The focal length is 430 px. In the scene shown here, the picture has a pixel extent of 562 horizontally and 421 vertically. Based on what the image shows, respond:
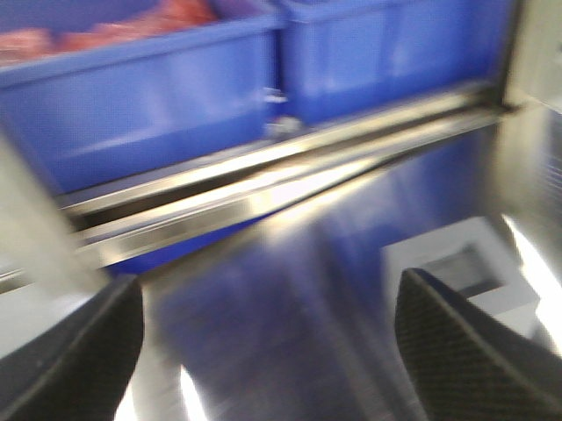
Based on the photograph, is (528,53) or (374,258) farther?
(528,53)

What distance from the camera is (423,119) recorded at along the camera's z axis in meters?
0.59

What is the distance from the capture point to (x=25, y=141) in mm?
480

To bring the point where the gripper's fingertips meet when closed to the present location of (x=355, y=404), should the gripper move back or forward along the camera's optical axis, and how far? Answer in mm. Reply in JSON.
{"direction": "forward", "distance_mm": 255}

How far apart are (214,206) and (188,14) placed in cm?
37.4

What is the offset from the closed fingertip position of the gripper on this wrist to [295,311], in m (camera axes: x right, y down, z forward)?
(0.026, 0.095, 0.327)

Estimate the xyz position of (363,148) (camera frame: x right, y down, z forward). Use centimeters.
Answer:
(12.4, -5.6, 58.1)

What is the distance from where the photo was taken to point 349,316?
0.43m

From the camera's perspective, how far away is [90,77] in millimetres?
455

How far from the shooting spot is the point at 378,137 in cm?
58.7

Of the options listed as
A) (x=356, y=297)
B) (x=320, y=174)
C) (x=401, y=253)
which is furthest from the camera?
(x=320, y=174)

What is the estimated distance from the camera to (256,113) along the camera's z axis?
0.56 meters

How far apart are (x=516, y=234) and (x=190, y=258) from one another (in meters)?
0.36

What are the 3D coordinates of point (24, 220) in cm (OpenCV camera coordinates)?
(-26.4, 3.2, 47.0)

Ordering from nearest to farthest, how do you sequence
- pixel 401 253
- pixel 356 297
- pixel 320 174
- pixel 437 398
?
pixel 437 398 → pixel 401 253 → pixel 356 297 → pixel 320 174

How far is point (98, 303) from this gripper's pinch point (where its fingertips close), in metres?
0.05

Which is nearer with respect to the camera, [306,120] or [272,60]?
[272,60]

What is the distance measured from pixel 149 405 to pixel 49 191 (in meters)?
0.25

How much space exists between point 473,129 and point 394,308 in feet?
0.99

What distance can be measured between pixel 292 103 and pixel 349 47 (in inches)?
4.10

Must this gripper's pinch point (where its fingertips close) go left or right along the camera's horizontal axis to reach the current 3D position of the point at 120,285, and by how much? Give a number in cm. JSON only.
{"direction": "left", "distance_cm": 3.6}

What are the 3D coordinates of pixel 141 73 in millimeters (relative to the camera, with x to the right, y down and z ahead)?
(-139, -127, 473)

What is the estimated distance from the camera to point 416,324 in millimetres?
104

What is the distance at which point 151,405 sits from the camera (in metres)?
0.41

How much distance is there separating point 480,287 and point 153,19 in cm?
64.4

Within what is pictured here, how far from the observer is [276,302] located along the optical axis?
460 millimetres

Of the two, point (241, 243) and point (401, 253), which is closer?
point (401, 253)
